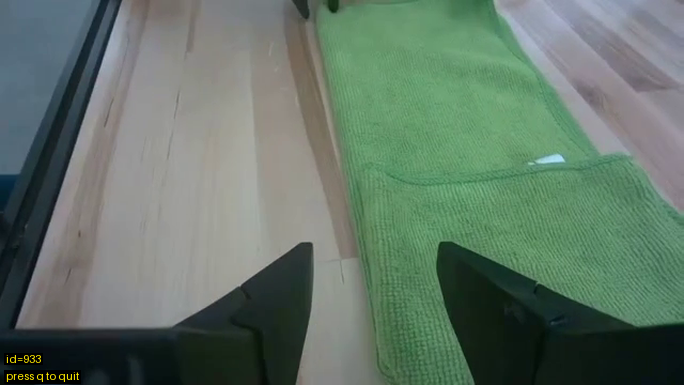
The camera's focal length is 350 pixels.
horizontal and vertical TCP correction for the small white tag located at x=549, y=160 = right 11 cm; up 0 cm
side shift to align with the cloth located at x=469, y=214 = right 5 cm
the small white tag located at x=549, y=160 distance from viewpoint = 20 cm
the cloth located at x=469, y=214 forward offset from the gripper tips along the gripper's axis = 6 cm
